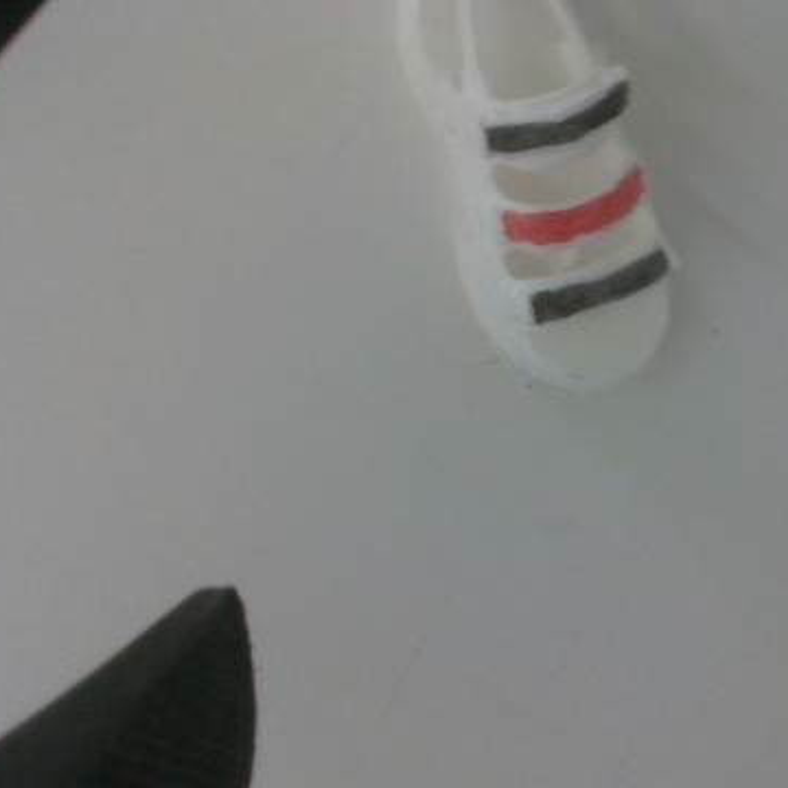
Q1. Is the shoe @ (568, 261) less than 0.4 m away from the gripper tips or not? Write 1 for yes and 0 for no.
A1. 1

